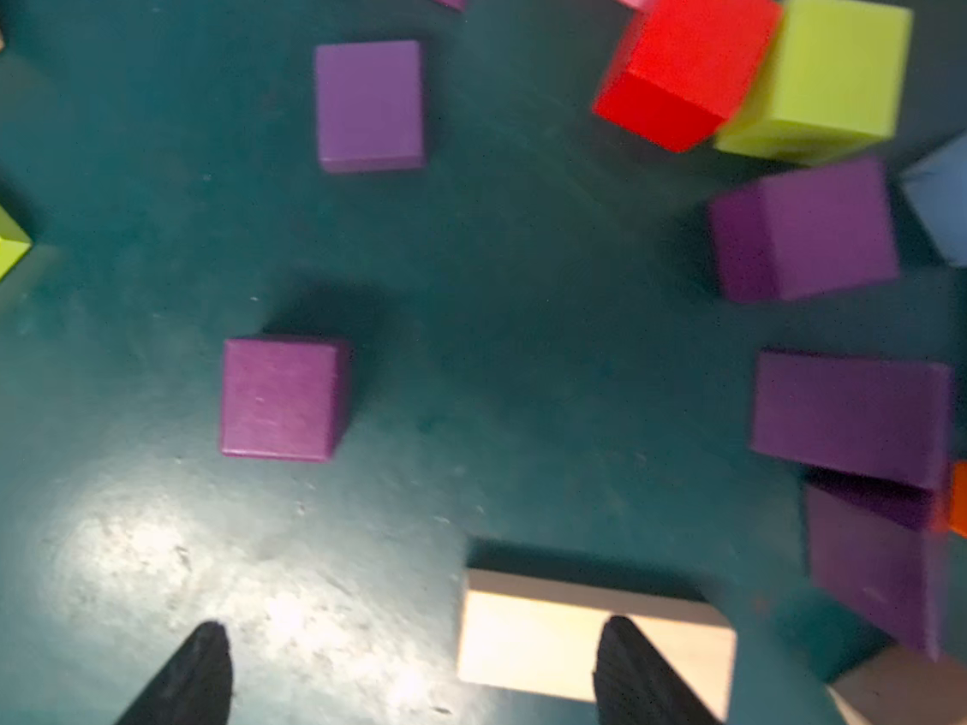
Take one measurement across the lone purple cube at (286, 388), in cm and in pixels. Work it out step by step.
Actual span ~ 3.0 cm
Opposite edges: (283, 459), (289, 336)
Span in the image = sqrt((289 - 283)**2 + (459 - 336)**2) = 123 px
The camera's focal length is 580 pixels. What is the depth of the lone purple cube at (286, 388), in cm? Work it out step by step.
Depth = focal length * actual span / span in the image = 580 * 3.0 / 123 = 14.1 cm
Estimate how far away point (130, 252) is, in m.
0.178
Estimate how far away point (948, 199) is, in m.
0.161
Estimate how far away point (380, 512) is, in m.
0.177
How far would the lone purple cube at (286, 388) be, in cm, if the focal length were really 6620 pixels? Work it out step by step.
Depth = focal length * actual span / span in the image = 6620 * 3.0 / 123 = 161.5 cm
